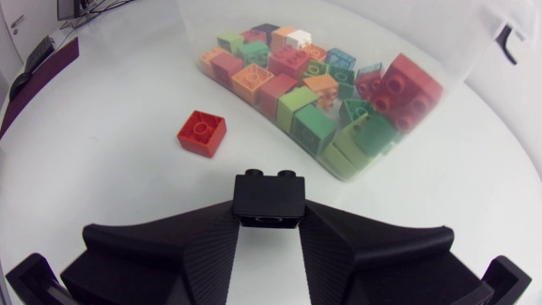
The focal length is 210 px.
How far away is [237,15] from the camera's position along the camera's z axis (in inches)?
4.99

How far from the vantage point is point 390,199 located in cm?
16.7

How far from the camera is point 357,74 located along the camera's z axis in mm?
95

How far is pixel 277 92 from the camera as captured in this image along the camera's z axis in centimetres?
16.2

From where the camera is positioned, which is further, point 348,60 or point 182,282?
point 348,60

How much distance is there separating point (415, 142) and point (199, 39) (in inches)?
10.37

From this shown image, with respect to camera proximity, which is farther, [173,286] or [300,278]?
[300,278]

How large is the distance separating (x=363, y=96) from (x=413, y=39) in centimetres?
4.5

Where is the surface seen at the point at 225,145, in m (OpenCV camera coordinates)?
(-0.041, -0.006, 0.191)

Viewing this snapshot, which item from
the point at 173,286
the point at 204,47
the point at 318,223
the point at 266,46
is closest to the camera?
the point at 173,286

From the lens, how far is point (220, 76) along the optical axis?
0.22 meters

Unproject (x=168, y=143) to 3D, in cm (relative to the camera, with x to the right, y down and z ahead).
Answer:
(-9.9, -0.9, 19.0)

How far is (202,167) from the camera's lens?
17.8 cm

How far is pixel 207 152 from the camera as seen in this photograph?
0.576ft

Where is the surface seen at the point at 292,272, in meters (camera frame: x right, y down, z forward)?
(0.015, 0.086, 0.135)

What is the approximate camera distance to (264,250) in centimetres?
14.4

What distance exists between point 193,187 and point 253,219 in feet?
0.29

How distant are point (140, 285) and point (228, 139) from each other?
169mm

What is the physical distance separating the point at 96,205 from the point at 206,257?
0.582ft

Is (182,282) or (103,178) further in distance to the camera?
(103,178)

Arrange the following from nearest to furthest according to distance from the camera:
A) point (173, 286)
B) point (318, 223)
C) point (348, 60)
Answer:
point (173, 286), point (318, 223), point (348, 60)

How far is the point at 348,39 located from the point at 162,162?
17.5cm

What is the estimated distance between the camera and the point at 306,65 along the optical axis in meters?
0.12
